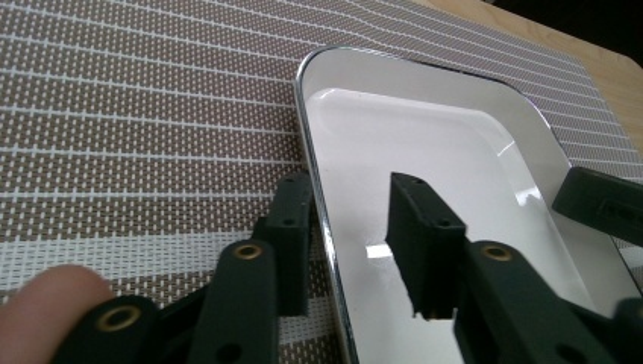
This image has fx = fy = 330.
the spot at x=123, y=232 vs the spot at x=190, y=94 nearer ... The spot at x=123, y=232
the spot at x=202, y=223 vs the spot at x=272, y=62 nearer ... The spot at x=202, y=223
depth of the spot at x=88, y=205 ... 8.9 centimetres
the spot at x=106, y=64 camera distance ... 10.9 centimetres
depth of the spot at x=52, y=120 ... 9.4 centimetres
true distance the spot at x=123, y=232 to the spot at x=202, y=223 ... 2.1 centimetres
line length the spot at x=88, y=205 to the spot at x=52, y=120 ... 2.9 centimetres
